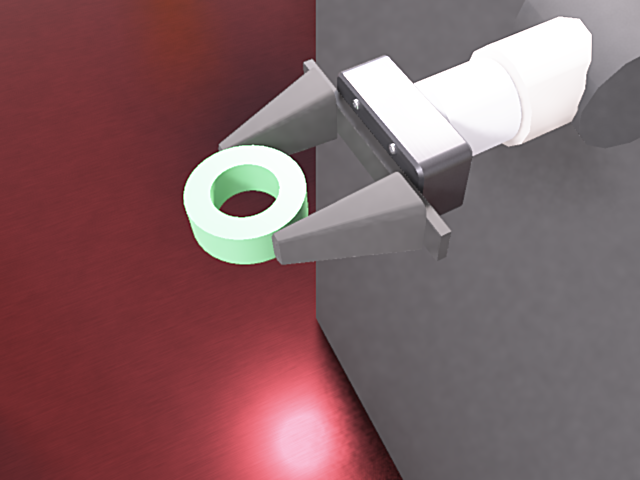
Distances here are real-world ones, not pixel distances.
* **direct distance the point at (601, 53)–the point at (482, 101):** 6 cm
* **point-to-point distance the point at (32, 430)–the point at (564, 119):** 134 cm
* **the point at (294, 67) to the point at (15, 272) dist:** 98 cm
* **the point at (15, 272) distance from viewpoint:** 161 cm
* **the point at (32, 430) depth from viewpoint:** 139 cm
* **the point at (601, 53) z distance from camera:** 33 cm
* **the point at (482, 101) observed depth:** 32 cm
